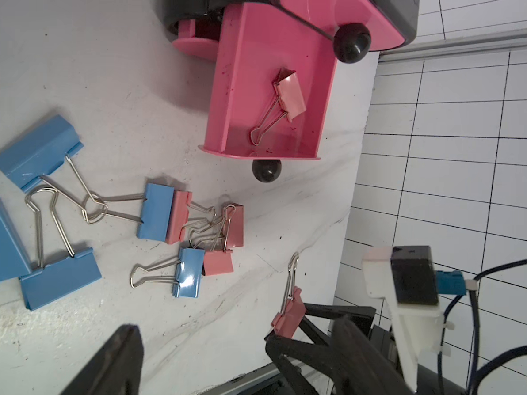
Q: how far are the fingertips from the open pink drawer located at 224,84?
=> 0.178 m
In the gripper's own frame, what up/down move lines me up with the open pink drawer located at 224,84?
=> up: 0.035 m
